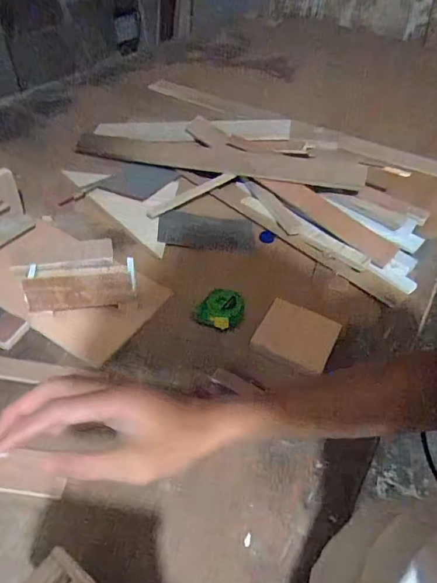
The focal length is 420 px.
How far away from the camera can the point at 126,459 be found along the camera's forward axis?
0.936ft

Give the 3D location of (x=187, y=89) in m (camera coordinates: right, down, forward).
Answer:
(-0.097, -0.629, 1.309)

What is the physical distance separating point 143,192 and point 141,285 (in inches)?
16.38

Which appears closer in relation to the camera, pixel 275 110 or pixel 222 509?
pixel 222 509

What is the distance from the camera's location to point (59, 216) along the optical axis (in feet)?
2.83

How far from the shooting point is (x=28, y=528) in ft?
1.52

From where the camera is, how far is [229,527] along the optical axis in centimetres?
48.0

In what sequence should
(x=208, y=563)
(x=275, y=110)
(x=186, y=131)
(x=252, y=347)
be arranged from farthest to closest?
(x=275, y=110), (x=186, y=131), (x=252, y=347), (x=208, y=563)

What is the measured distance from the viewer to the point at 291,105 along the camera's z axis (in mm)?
1308

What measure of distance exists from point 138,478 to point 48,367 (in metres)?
0.37

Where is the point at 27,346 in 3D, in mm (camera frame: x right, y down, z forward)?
(-282, 82, 621)

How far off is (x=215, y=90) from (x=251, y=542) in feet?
3.96

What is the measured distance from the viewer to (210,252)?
2.748 feet

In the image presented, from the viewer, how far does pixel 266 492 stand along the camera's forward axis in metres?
0.51

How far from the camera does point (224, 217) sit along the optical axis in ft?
2.92

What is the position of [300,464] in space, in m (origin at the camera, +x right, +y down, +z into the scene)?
(0.104, 0.220, 0.534)

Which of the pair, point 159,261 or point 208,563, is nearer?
point 208,563

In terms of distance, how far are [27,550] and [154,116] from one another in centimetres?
137.8

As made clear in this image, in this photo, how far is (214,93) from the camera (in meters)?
1.29

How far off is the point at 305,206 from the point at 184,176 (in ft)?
0.95

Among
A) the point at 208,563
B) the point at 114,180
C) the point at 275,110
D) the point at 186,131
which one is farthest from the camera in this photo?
the point at 275,110

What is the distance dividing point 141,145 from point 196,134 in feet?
0.46

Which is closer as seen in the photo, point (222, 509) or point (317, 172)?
point (222, 509)
